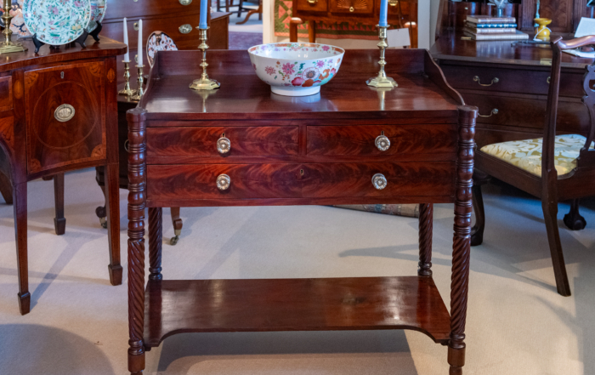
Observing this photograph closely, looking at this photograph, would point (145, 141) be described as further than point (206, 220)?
No

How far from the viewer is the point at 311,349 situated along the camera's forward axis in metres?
2.23

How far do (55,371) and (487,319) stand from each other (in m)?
1.48

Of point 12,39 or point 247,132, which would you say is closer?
point 247,132

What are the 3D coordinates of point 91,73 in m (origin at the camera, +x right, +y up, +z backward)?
(-0.72, 0.40, -2.32)

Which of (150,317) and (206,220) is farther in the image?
(206,220)

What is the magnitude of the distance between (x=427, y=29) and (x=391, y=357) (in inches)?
106

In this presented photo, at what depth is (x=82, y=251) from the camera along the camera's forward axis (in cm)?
289

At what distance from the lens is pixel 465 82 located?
3.06m

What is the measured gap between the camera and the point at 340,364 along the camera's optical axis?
7.04ft

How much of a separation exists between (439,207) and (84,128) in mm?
1852

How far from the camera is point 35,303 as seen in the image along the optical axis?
246 cm

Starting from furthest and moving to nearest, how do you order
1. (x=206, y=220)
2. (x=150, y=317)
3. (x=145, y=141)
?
(x=206, y=220) → (x=150, y=317) → (x=145, y=141)

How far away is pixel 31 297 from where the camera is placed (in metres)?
2.50

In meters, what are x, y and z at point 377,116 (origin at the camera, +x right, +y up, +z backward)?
(0.21, 0.19, -1.76)

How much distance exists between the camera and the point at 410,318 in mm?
2078

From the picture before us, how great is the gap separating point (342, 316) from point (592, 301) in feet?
3.45

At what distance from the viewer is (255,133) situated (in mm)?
1767

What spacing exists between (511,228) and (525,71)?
74 cm

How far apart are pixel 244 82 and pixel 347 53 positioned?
0.37 meters

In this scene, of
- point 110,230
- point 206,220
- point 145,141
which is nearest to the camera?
point 145,141

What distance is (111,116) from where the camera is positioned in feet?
7.91

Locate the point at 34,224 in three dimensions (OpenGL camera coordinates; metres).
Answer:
(-1.26, -0.17, -3.15)
